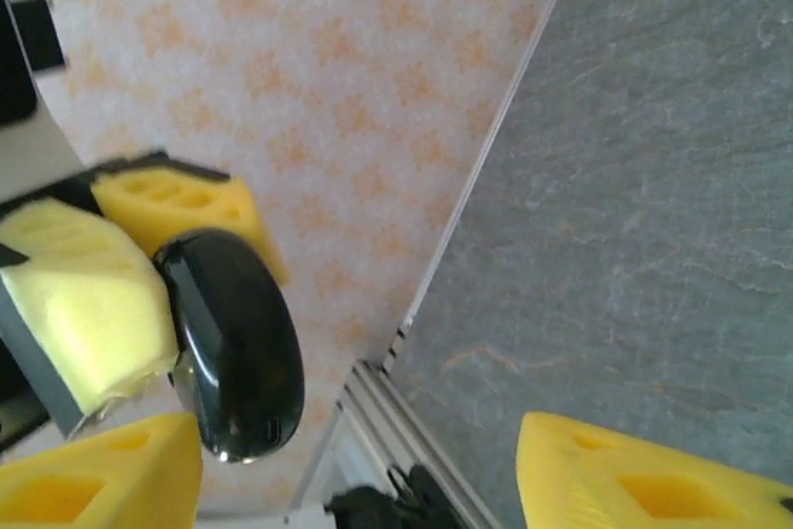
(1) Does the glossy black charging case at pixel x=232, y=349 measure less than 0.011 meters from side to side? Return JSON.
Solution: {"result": false}
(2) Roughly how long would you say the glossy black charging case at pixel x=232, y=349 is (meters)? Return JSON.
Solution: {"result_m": 0.045}
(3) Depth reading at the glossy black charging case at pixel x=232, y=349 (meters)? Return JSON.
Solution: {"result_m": 0.099}
